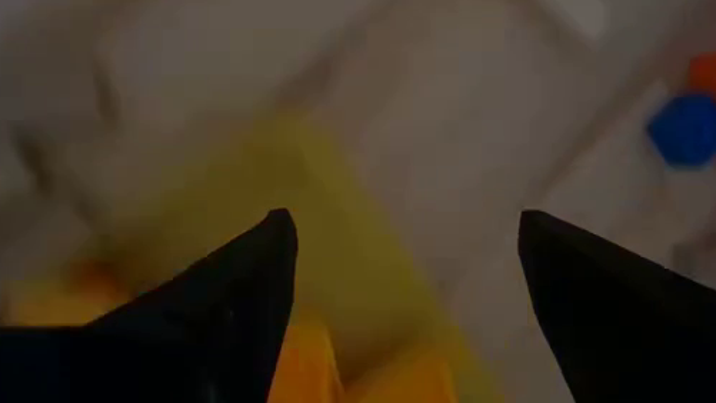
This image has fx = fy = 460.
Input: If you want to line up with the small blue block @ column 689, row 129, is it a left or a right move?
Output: Right
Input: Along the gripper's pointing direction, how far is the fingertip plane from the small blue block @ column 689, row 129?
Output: Approximately 15.0 centimetres
